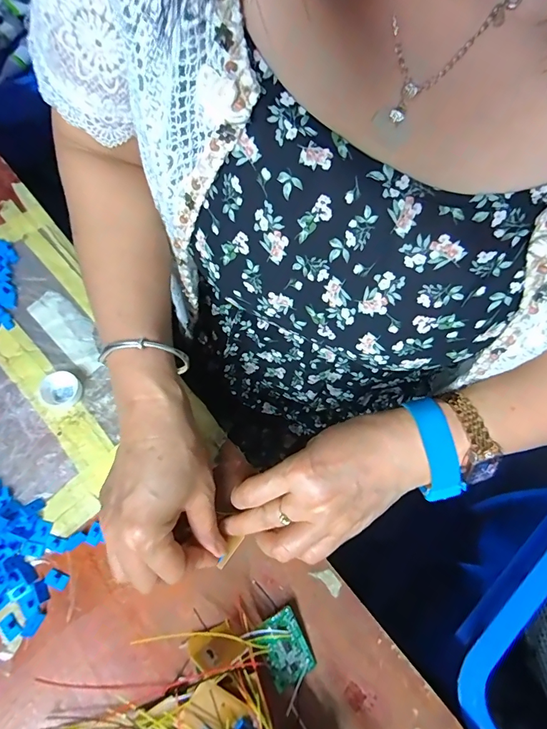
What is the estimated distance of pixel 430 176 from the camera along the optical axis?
0.179 metres

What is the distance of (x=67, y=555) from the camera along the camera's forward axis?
0.307m

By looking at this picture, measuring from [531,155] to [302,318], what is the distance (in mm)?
132

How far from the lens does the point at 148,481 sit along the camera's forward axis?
9.61 inches

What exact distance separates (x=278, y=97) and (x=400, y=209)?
74 mm

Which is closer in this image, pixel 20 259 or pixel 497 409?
pixel 497 409

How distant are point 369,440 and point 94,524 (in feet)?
0.720

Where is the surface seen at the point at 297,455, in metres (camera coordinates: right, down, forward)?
(0.016, 0.060, 0.265)

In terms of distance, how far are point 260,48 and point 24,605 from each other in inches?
14.76

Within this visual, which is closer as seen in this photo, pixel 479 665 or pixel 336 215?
pixel 336 215

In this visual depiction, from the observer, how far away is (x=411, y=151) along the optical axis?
17.5 centimetres

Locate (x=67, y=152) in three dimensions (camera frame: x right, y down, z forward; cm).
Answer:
(-15.4, -15.9, 30.2)

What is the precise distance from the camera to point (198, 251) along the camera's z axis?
249 mm

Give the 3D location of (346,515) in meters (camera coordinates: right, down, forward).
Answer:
(0.047, 0.097, 0.260)

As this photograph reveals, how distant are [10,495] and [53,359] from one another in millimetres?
119

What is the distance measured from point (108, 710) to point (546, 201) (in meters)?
0.391

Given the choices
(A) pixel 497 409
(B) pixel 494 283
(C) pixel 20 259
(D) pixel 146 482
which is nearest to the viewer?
(B) pixel 494 283

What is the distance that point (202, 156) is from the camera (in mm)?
204

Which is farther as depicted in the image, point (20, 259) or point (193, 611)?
point (20, 259)

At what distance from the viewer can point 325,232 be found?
20.8 centimetres

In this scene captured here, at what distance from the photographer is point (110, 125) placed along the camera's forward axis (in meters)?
0.273

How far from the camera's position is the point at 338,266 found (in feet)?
0.707

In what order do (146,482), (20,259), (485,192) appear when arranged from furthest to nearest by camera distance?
(20,259), (146,482), (485,192)
